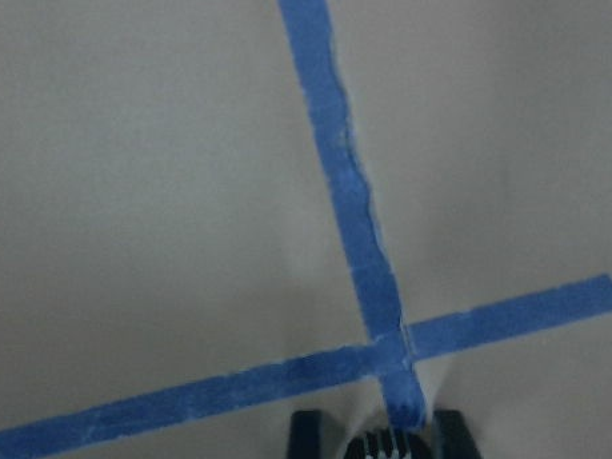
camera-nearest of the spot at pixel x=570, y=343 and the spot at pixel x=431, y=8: the spot at pixel x=431, y=8
